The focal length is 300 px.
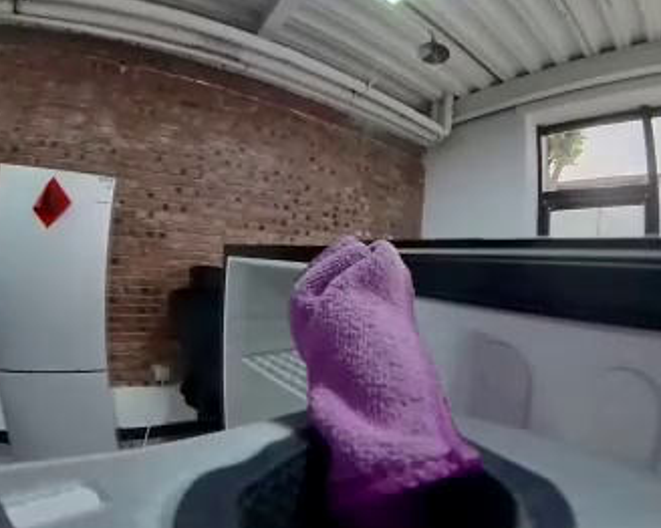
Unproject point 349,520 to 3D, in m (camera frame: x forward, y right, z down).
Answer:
(0.073, 0.003, 0.074)

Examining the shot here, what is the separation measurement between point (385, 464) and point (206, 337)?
174.9 cm

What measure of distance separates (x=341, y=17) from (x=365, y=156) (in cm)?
111.0

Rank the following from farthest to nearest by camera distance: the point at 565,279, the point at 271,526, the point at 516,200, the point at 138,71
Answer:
the point at 516,200 → the point at 138,71 → the point at 565,279 → the point at 271,526

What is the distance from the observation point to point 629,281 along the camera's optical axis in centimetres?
7.4

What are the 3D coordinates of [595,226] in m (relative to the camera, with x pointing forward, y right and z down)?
(1.739, 1.942, -0.281)

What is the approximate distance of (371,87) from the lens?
1.988m

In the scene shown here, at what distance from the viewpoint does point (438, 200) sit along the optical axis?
2.748 metres

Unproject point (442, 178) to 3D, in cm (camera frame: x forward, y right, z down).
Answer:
(271.7, 105.7, -82.9)

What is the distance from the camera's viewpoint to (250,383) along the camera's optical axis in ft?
1.915

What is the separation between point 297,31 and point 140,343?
227.6 cm

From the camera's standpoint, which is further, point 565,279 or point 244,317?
point 244,317

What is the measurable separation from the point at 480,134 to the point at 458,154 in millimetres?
278

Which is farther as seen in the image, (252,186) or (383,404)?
(252,186)

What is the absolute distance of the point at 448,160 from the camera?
104.46 inches

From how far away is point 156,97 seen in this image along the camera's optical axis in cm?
167.2

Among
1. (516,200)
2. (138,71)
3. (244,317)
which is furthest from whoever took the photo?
(516,200)

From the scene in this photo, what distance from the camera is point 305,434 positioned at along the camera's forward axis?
88 mm

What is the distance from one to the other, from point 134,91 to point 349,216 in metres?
1.753

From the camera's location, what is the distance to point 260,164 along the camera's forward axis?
2060 millimetres

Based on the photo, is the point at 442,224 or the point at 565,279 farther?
the point at 442,224

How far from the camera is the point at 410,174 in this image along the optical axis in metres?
2.775

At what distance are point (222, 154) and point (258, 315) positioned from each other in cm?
166.3
